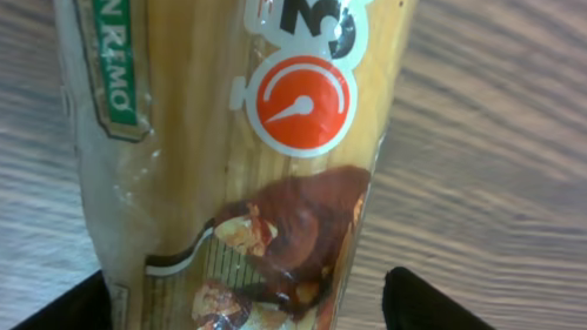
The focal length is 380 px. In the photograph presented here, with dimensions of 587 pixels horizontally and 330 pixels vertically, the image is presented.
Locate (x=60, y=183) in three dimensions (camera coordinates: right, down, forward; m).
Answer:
(-0.070, 0.006, 0.108)

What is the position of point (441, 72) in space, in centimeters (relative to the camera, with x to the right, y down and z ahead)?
(4.9, -3.1, 13.1)

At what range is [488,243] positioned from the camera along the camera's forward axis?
166 millimetres

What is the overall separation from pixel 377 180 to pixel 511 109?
0.056m

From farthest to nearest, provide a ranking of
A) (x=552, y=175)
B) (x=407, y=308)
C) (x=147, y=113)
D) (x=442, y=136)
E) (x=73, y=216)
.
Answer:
(x=552, y=175)
(x=442, y=136)
(x=73, y=216)
(x=407, y=308)
(x=147, y=113)

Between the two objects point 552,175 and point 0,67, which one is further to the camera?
point 552,175

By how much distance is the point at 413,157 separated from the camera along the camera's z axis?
0.140 meters

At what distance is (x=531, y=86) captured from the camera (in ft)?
0.470

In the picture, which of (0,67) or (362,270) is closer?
(0,67)

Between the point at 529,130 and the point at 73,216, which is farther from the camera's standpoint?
the point at 529,130

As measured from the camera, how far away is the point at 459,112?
0.139 m

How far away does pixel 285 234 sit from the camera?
7.1 centimetres

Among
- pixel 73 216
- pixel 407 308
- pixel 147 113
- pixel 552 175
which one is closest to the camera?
pixel 147 113

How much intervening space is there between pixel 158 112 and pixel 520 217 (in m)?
0.159

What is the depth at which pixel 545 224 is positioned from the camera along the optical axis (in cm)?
17.1

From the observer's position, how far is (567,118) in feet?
0.503

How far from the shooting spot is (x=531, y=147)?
154mm

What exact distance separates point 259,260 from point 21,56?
0.275 ft

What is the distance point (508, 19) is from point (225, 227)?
0.396ft

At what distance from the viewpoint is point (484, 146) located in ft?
0.483

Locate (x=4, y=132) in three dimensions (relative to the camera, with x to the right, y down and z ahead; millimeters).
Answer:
(-81, -9, 99)

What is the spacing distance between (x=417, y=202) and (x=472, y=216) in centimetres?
2.7

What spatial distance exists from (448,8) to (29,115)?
13.0 cm
